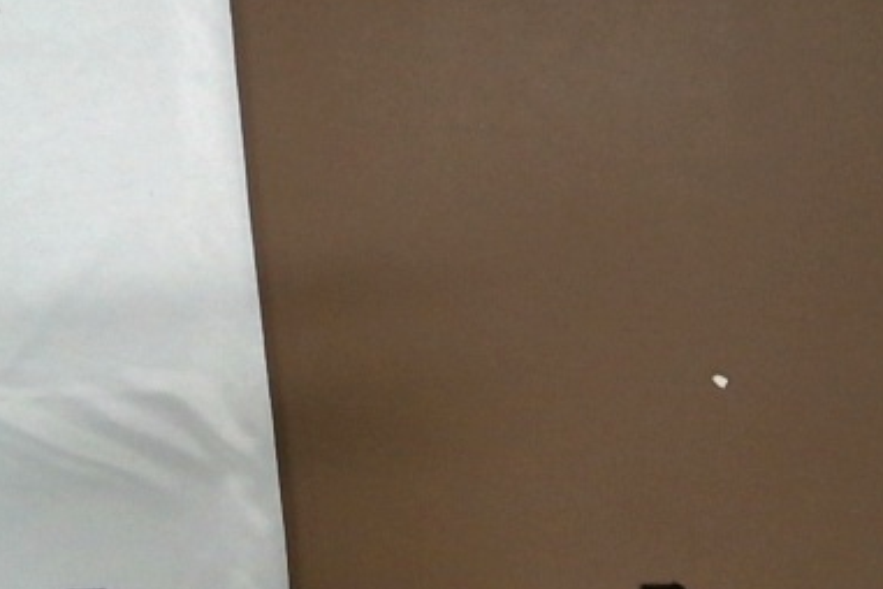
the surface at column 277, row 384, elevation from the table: 0 cm.
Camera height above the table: 59 cm.
